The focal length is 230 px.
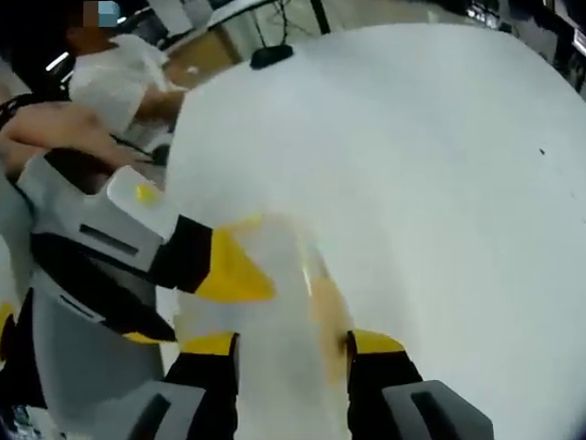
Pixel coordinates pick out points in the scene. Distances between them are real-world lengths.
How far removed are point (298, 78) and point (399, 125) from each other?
210mm

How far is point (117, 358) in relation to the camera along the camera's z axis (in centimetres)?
18.1

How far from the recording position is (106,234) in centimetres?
6.1

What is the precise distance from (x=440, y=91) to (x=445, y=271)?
0.274 meters

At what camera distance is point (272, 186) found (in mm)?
262

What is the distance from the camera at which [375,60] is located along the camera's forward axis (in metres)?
0.323

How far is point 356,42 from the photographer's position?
37.3cm

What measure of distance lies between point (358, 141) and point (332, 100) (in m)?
0.098

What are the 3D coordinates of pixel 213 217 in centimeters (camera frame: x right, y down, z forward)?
(-9.9, -0.3, 27.1)

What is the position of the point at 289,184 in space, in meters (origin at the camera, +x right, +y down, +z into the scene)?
(-0.004, -0.040, 0.256)

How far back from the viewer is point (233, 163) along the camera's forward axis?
30.0 centimetres

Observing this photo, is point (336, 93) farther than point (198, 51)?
No

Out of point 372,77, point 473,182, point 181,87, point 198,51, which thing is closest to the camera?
point 473,182

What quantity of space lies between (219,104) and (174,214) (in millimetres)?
397

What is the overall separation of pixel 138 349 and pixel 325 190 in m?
0.319

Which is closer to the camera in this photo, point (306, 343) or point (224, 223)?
point (306, 343)

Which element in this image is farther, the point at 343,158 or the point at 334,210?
the point at 343,158

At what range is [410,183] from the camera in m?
0.213

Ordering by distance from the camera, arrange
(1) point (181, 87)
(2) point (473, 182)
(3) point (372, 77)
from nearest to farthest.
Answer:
(2) point (473, 182) < (3) point (372, 77) < (1) point (181, 87)

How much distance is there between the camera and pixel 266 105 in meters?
0.338

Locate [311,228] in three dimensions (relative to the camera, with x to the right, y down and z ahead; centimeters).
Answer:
(1.9, 0.9, 22.6)

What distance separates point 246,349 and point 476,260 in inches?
9.37

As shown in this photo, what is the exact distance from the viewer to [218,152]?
1.056 feet
